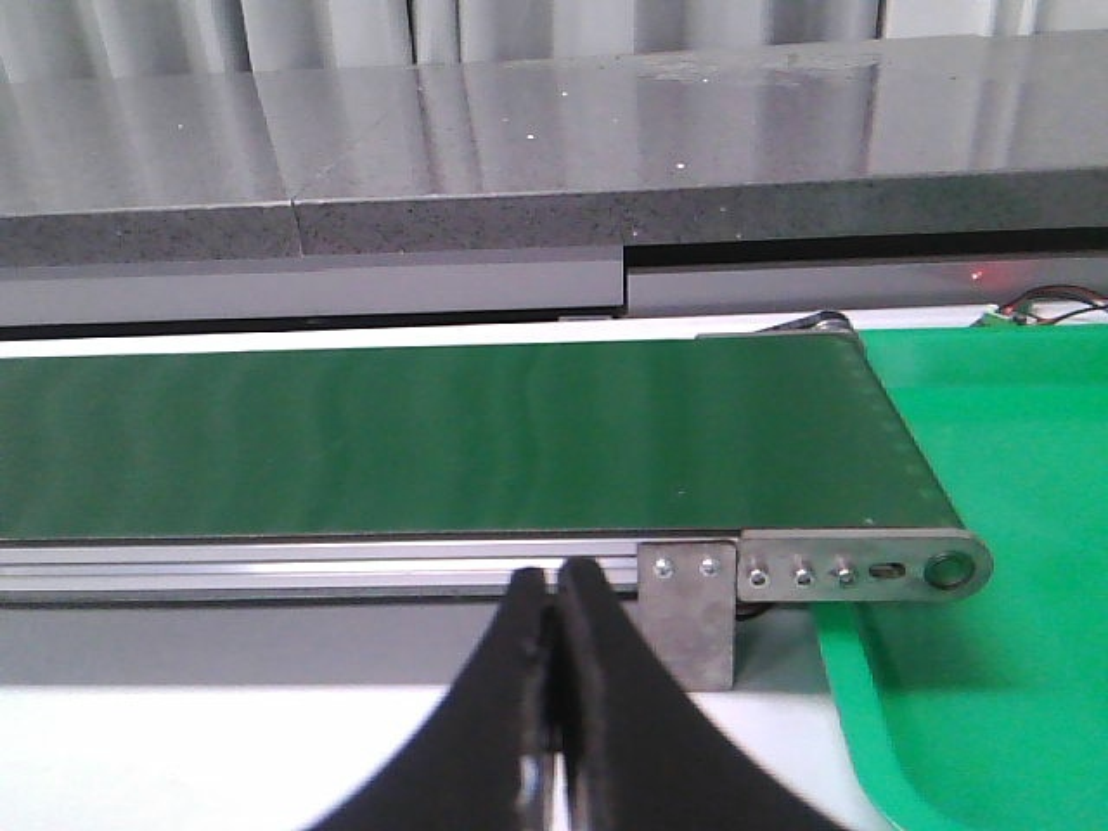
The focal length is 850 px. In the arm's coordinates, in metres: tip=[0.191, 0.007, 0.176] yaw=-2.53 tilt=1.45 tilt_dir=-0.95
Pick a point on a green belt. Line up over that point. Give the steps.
Green belt: pixel (433, 433)
Going straight down, the gripper lands: below the image
Offset right in the image ≈ -0.056 m
Offset up in the image ≈ 0.218 m
Image right, in the arm's axes = (cos(yaw), sin(yaw)) = (cos(-2.53), sin(-2.53)) = (-0.819, -0.574)
Image up, in the arm's axes = (-sin(yaw), cos(yaw)) = (0.574, -0.819)
Move = offset right × image right + offset up × image up = -0.056 × (-0.819, -0.574) + 0.218 × (0.574, -0.819) = (0.171, -0.146) m
Goal = tip + move = (0.191, 0.007) + (0.171, -0.146) = (0.362, -0.139) m
Length of the move = √(0.171² + (-0.146)²) = 0.225 m
Lined up already (within 0.02 m)? 0.225 ≥ 0.02, so no
